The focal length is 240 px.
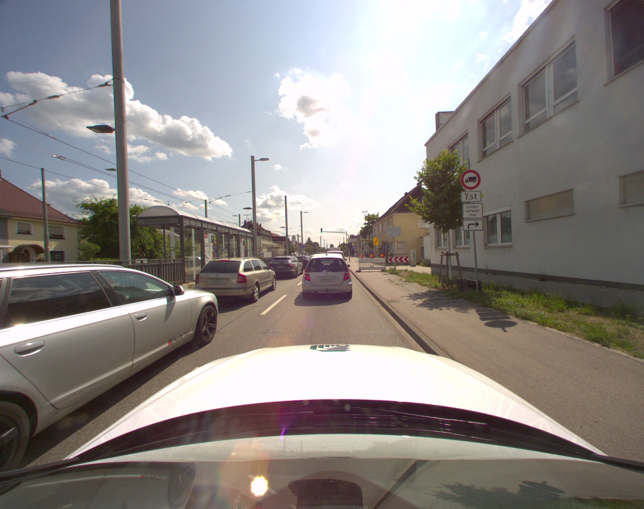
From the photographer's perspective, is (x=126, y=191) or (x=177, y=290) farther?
(x=126, y=191)

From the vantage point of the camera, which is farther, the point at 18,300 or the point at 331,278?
the point at 331,278

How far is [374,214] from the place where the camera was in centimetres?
4675

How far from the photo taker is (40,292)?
9.14 ft

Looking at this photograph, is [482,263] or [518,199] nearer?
[518,199]

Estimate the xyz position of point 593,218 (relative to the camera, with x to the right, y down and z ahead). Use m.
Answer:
(8.45, -1.08, 7.63)

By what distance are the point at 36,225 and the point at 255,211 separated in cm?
2713

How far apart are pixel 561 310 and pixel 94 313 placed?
781cm

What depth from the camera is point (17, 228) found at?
24.5 m

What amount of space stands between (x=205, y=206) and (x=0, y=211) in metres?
17.8

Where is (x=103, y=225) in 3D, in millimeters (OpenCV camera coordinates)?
(-29596, -3630, 32052)

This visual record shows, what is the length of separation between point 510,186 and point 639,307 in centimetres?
810

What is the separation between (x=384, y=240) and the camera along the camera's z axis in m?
33.8

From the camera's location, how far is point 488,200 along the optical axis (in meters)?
12.6

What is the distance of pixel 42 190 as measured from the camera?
23722 mm

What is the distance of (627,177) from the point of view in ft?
22.4

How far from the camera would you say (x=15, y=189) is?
27.4m

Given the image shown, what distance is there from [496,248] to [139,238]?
41474 mm

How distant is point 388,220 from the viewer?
31565 mm

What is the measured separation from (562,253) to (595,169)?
112 inches

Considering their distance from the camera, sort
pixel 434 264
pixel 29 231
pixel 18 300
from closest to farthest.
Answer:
1. pixel 18 300
2. pixel 434 264
3. pixel 29 231

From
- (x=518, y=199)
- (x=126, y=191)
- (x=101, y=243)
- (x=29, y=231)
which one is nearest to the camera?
(x=126, y=191)

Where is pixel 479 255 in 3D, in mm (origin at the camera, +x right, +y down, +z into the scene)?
(8544, 159, 13436)
